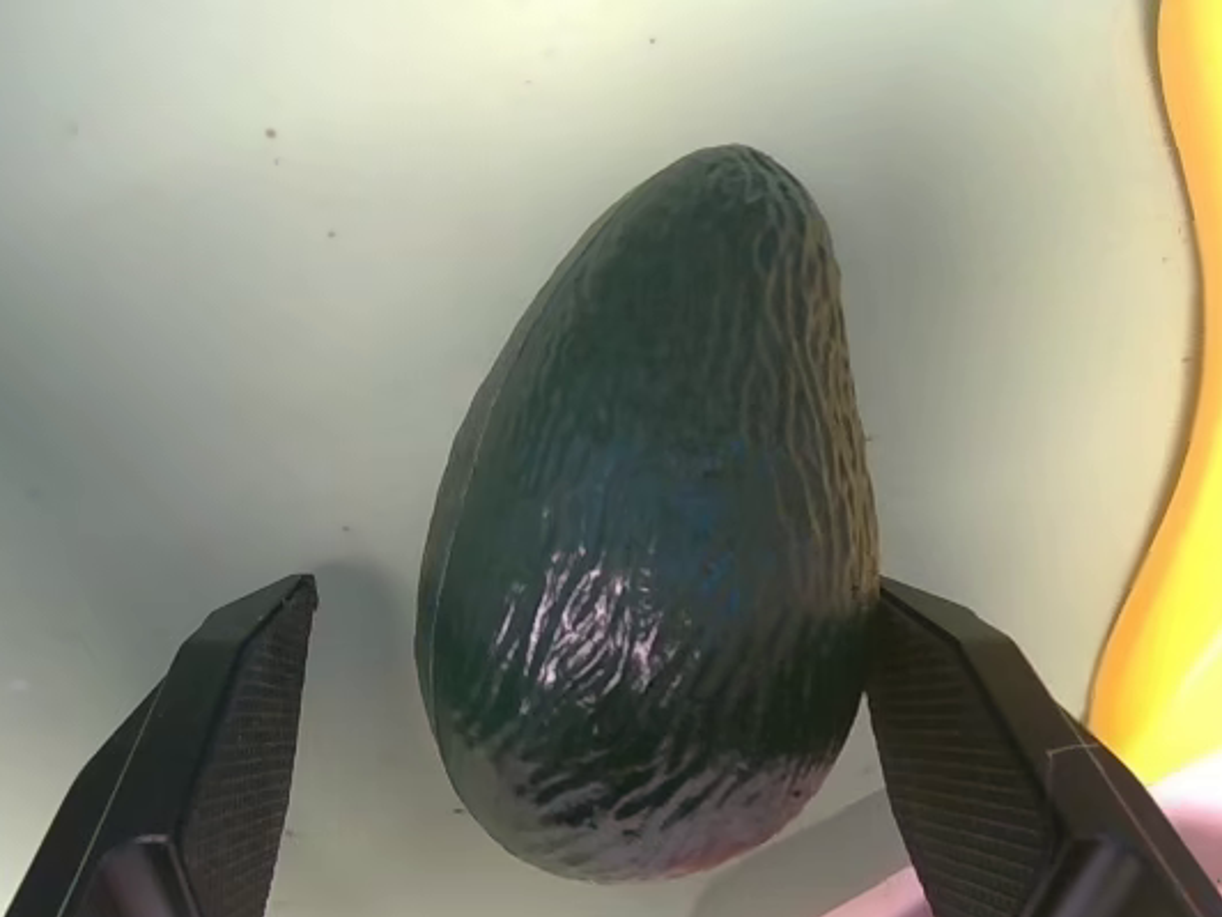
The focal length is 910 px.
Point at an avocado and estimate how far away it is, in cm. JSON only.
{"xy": [648, 584], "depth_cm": 9.1}
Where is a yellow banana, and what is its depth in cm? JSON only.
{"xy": [1174, 679], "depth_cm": 16.9}
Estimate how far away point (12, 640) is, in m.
0.13
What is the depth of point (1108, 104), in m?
0.15
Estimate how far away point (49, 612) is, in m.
0.13
